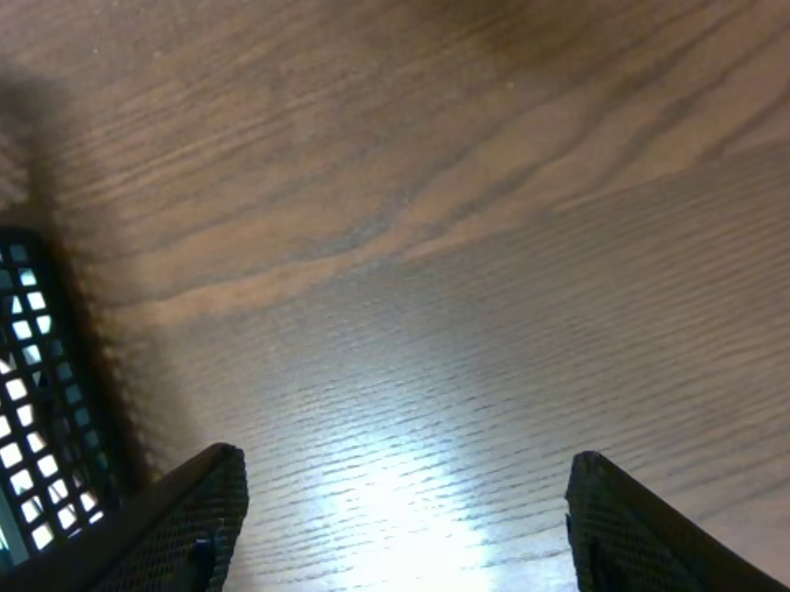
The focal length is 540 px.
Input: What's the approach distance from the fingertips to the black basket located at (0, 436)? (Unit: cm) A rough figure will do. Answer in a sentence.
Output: The forward distance from the fingertips along the approach axis to the black basket located at (0, 436) is 10 cm.
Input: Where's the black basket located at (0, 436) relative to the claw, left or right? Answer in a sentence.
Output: In the photo, the black basket located at (0, 436) is found to the left of the gripper.
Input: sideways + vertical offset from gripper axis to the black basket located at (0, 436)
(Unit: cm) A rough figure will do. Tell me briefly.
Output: Move the gripper 17 cm left and 7 cm down.
